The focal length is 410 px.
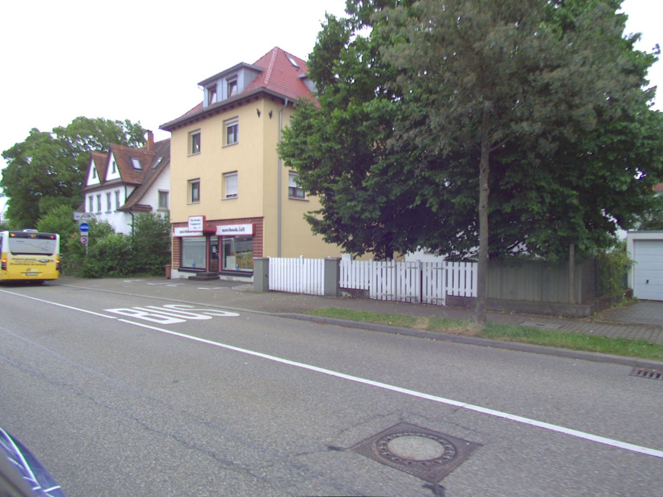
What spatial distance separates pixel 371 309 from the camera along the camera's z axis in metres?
10.6

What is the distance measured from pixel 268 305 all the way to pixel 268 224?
8.70 m

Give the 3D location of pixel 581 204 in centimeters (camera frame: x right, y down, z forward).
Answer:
(547, -93, 887)

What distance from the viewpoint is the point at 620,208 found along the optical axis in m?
8.85

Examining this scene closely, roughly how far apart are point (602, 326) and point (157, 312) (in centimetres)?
1063

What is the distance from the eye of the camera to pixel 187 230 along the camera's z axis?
24980 millimetres

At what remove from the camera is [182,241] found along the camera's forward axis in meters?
26.0

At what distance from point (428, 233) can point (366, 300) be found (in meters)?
2.64

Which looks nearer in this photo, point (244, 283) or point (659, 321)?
point (659, 321)

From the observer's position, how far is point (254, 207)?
20691 millimetres

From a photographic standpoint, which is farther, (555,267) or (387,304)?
(387,304)

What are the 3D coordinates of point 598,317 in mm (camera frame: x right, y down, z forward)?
(5626, 1410, 8500)

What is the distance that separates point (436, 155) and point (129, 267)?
25.2 metres

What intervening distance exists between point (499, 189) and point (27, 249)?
23154 mm

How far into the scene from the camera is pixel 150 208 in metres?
30.6

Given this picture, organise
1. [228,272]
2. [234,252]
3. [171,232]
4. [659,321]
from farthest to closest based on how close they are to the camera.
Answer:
[171,232]
[234,252]
[228,272]
[659,321]

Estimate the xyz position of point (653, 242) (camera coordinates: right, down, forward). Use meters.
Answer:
(12.06, -0.20, 15.07)

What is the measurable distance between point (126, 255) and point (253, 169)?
13952mm

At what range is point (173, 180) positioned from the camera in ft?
85.8

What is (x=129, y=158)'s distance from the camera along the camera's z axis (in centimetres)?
3306

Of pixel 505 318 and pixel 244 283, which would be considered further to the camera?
pixel 244 283

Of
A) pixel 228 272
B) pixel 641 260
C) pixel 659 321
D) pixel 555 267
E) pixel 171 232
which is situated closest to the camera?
pixel 659 321

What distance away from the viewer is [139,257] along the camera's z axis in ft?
99.1
